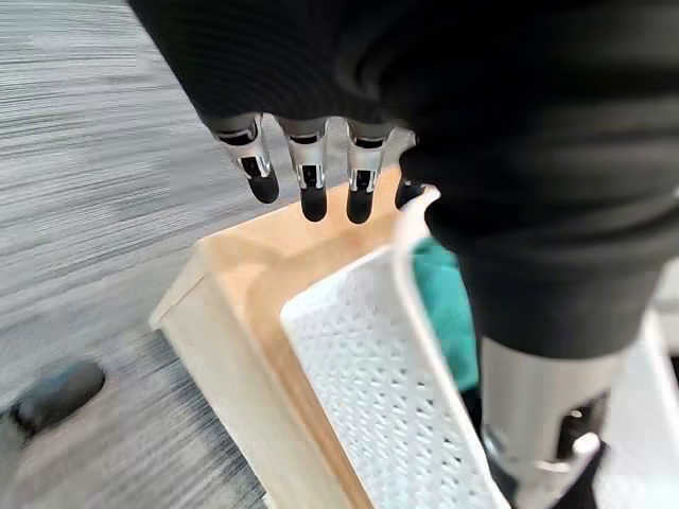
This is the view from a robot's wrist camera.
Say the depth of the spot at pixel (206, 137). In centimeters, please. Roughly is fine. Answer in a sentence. It's about 67 centimetres away.
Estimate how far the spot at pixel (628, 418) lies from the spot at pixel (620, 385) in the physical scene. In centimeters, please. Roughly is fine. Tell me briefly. Looks like 3 centimetres.
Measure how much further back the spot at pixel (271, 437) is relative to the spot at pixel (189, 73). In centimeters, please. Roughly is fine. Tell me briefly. 28 centimetres farther.
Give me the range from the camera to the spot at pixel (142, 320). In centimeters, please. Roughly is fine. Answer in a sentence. The spot at pixel (142, 320) sits about 54 centimetres away.
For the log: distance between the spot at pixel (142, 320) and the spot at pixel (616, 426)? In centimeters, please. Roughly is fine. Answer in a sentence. That's roughly 63 centimetres.
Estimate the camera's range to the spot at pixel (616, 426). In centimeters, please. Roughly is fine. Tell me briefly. Around 30 centimetres.
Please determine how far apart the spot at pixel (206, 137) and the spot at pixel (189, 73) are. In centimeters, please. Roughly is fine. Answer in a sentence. I get 69 centimetres.
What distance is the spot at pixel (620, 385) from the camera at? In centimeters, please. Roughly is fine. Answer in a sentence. That's 29 centimetres.
